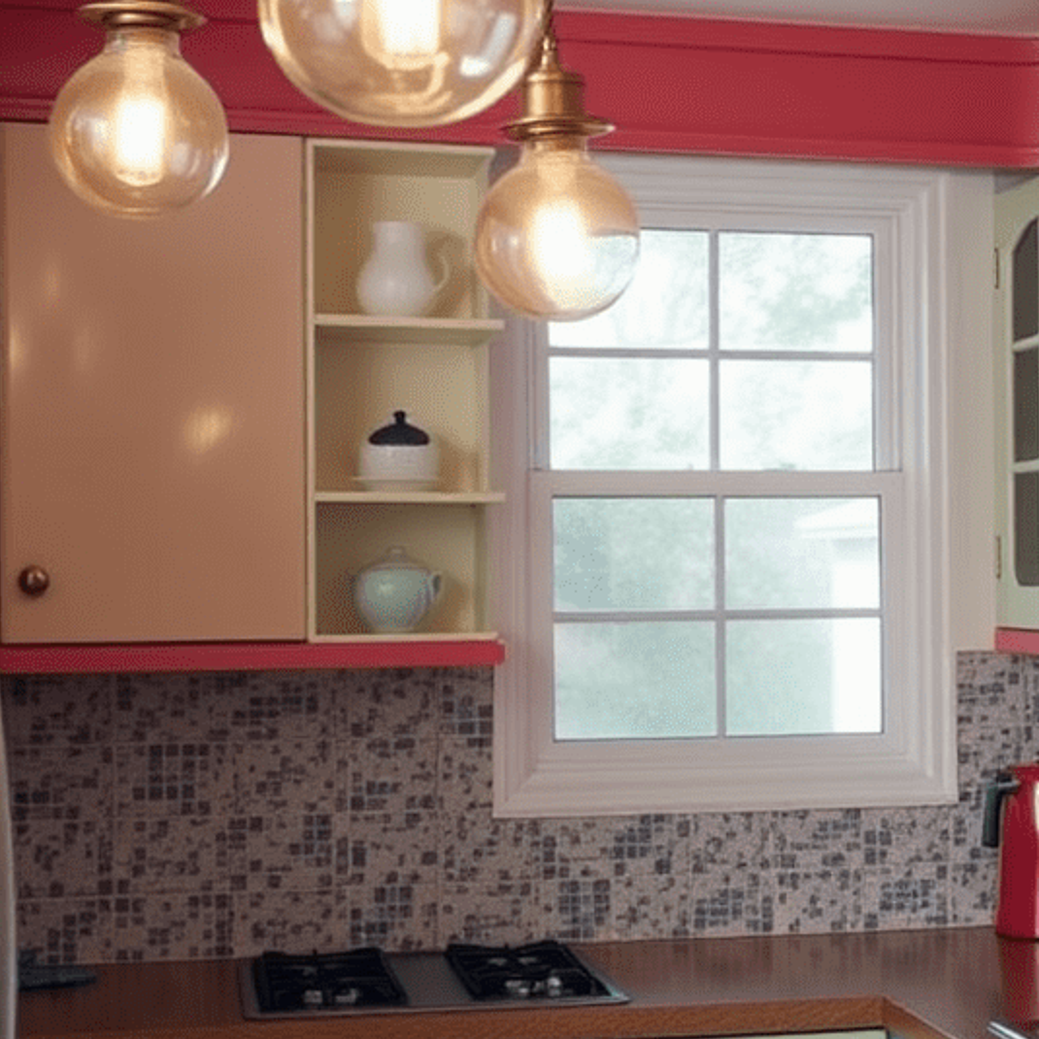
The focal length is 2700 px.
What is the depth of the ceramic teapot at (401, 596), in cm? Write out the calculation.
Edges: (351, 590), (440, 590)
True size ≈ 13.7 cm
Apparent size = 440 - 351 = 89 px
Distance from the camera = focal length × true size / apparent size = 2700 × 13.7 / 89 = 415.6 cm
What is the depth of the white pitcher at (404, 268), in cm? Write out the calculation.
Edges: (357, 273), (451, 273)
True size ≈ 14.7 cm
Apparent size = 451 - 357 = 94 px
Distance from the camera = focal length × true size / apparent size = 2700 × 14.7 / 94 = 422.2 cm
